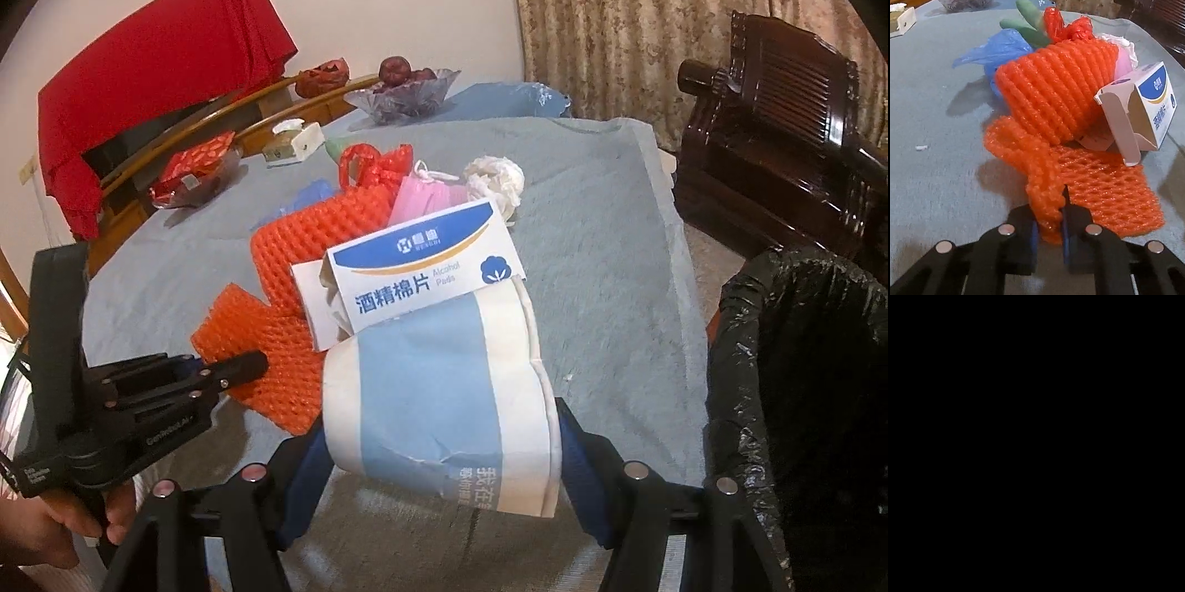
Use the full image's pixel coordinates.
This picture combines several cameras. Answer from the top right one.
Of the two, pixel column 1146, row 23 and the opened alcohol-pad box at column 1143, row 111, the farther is pixel column 1146, row 23.
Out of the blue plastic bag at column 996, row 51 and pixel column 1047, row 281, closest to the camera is pixel column 1047, row 281.
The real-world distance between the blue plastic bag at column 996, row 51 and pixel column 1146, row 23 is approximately 1.774 metres.
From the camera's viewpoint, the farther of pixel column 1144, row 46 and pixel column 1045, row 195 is pixel column 1144, row 46.
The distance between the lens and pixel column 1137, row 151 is 0.127 metres.
